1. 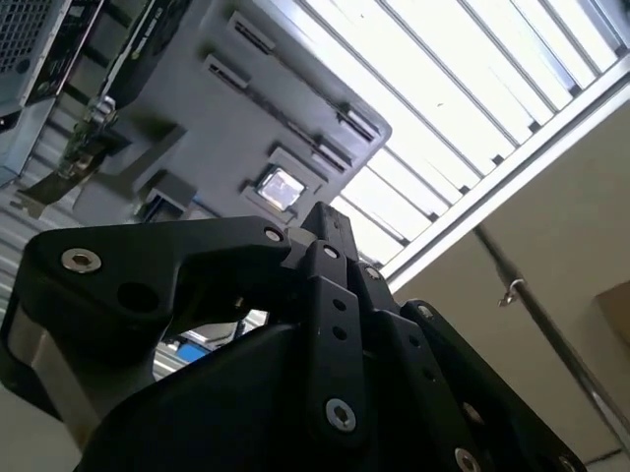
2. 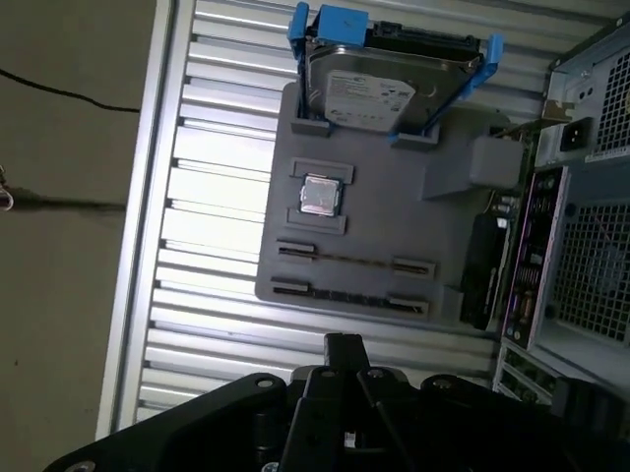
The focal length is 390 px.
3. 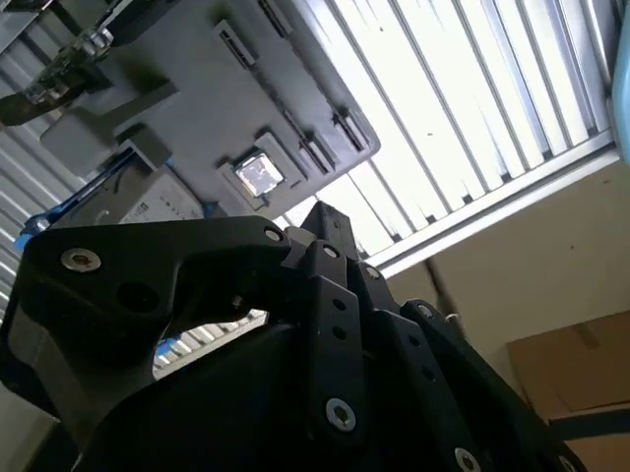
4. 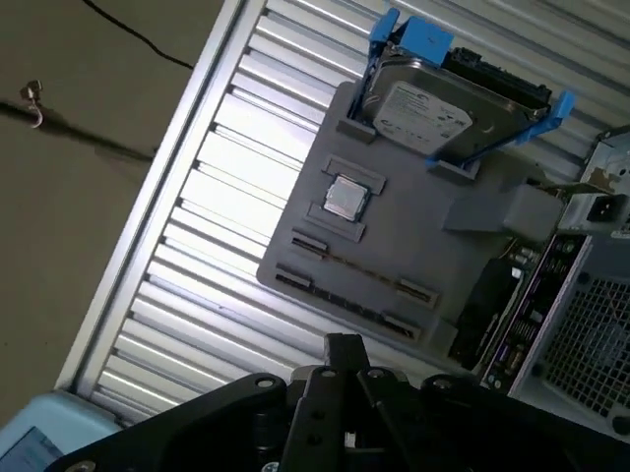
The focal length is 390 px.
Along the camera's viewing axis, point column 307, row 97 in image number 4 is 36.6 centimetres out.
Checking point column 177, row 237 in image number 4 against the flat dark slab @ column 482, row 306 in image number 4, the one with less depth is the flat dark slab @ column 482, row 306 in image number 4.
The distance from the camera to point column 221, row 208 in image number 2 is 37.2 centimetres.
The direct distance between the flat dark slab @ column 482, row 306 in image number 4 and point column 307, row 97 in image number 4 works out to 24.3 centimetres.
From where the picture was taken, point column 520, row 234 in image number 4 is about 23.4 centimetres away.
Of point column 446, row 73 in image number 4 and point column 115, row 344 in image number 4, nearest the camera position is point column 446, row 73 in image number 4.
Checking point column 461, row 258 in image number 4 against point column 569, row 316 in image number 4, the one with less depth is point column 569, row 316 in image number 4.
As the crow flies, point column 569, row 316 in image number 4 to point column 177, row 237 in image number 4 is 34.3 centimetres.
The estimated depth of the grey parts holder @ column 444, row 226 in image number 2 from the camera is 36.5 centimetres.
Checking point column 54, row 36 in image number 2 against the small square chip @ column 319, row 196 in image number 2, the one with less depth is the small square chip @ column 319, row 196 in image number 2.
